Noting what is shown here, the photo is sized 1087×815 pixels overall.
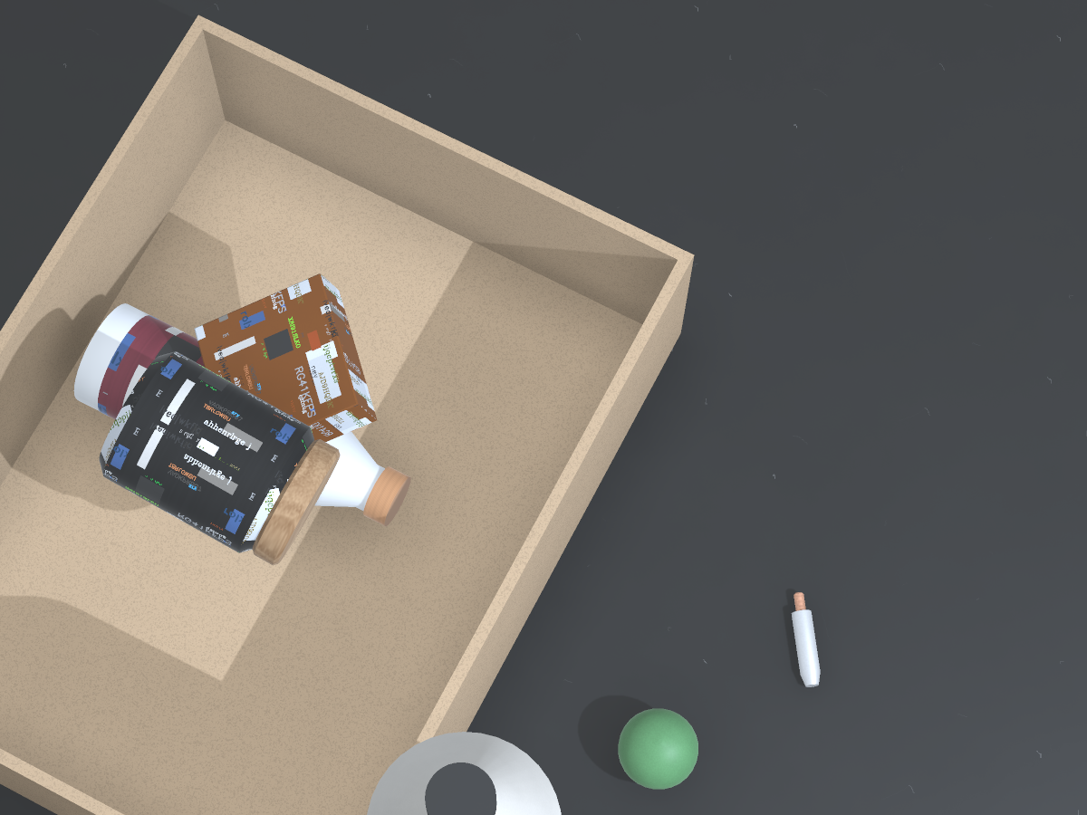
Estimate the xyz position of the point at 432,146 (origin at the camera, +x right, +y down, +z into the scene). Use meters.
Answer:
(-0.059, -0.140, 1.424)

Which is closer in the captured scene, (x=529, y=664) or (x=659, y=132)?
(x=529, y=664)

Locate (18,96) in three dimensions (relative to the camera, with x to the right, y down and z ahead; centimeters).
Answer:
(-30.7, -18.2, 155.4)

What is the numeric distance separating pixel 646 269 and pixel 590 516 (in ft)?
0.48

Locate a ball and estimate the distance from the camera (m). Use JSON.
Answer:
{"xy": [658, 749], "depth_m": 1.393}

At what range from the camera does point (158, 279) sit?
1516 millimetres

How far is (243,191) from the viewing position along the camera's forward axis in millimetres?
1533

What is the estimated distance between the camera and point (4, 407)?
1421 millimetres

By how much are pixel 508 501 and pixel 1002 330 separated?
29.9 cm

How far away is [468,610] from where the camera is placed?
4.777 feet

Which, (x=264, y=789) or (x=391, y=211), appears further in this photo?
(x=391, y=211)

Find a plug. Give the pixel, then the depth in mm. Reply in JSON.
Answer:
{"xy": [805, 642], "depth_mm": 1444}

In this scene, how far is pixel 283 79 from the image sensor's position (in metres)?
1.44

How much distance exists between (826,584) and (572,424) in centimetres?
16.7

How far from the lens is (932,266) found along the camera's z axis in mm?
1526

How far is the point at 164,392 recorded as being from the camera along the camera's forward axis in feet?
4.35

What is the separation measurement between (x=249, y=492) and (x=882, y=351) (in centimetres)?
39.4

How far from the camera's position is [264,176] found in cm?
153.7

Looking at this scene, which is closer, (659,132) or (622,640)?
(622,640)
